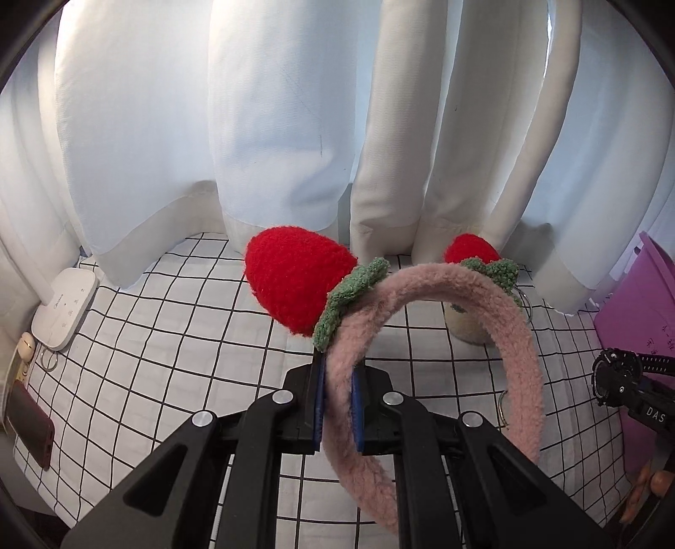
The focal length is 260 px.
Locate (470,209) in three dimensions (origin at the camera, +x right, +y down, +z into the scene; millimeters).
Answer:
(152, -84, 261)

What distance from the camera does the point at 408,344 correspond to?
0.840ft

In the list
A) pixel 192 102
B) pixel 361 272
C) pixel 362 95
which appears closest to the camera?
pixel 361 272

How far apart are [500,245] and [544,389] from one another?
0.609ft

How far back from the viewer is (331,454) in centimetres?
8.8

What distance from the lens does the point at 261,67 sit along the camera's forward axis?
0.137m

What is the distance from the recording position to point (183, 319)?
0.252 metres

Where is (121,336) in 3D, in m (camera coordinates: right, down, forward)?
(-0.257, 0.064, 0.224)

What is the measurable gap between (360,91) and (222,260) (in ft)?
0.849

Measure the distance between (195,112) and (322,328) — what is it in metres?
0.290

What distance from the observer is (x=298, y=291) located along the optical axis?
115 mm

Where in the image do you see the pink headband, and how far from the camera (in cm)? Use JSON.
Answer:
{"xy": [447, 296], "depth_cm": 13.7}

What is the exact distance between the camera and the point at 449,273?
130 mm

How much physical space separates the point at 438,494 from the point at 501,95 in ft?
0.934

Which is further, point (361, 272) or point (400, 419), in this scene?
point (361, 272)

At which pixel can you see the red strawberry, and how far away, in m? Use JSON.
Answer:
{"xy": [295, 279], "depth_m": 0.117}

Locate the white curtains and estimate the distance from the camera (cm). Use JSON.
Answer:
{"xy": [274, 127], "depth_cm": 18.0}

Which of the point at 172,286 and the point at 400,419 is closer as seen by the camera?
the point at 400,419

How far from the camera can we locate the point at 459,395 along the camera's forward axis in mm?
219

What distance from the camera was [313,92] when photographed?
0.158 metres

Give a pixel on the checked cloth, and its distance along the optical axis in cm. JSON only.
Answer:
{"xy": [169, 363], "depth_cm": 21.7}
